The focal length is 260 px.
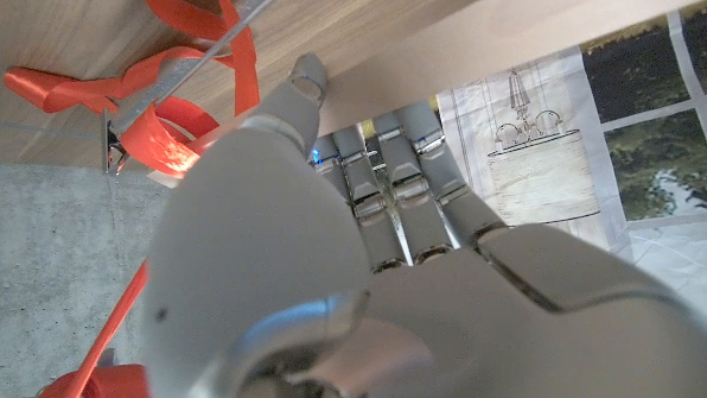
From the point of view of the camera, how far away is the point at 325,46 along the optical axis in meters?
0.423

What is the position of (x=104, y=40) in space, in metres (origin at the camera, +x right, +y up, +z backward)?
(-0.309, 0.180, -0.316)

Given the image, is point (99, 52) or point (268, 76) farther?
point (268, 76)

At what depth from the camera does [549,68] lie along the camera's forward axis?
40.4 cm

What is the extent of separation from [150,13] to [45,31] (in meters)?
0.118

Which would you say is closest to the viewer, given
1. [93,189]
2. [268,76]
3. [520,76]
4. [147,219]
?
[520,76]

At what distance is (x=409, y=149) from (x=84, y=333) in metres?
0.922

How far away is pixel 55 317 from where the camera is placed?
58.0 cm

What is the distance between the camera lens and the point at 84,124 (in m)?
0.478

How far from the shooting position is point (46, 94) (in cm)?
33.3

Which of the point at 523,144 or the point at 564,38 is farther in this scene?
the point at 523,144

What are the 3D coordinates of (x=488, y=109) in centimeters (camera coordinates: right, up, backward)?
(21.3, 13.0, -43.8)

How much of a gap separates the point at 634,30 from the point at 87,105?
0.800m

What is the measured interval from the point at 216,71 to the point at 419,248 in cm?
45.1

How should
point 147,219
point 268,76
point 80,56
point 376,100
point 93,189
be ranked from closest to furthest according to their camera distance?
point 376,100
point 80,56
point 268,76
point 93,189
point 147,219

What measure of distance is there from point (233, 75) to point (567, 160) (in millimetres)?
526

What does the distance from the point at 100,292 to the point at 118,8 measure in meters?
0.703

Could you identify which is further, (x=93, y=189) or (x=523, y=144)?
(x=93, y=189)

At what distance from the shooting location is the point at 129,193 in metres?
0.762

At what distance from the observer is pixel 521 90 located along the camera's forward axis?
418 mm

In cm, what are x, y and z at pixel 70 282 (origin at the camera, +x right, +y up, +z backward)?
(-70.7, -19.1, -61.4)

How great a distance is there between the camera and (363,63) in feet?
0.353

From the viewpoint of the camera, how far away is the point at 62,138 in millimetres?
509
